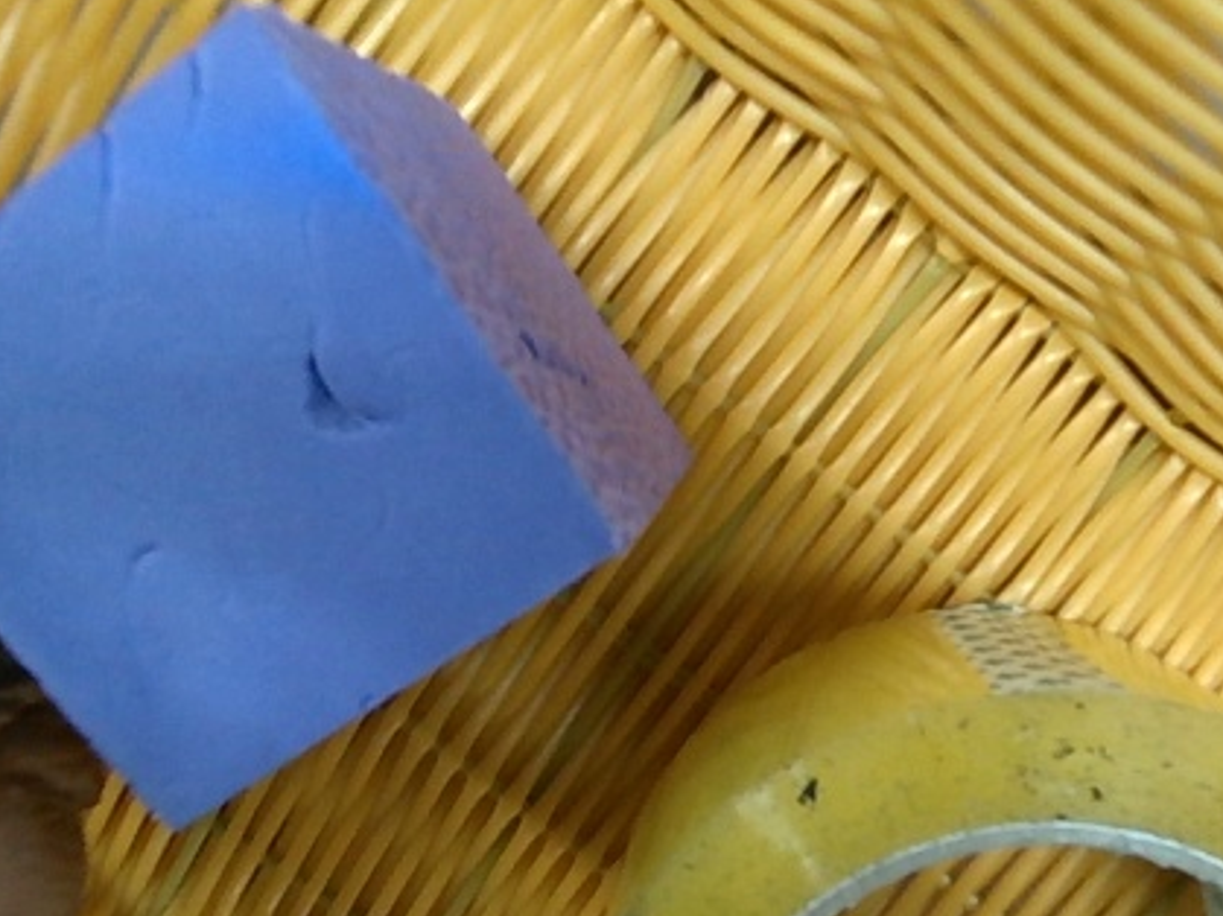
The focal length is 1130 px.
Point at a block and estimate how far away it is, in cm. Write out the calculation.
Location: (258, 412)
Edges: (54, 163), (457, 652)
Size in the image = √((457 - 54)² + (652 - 163)²) = 634 px
True size ≈ 5.7 cm
Distance = focal length × true size / size in the image = 1130 × 5.7 / 634 = 10.2 cm
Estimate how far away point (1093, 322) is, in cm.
15.0
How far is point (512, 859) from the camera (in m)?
0.18
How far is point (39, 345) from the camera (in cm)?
10.5
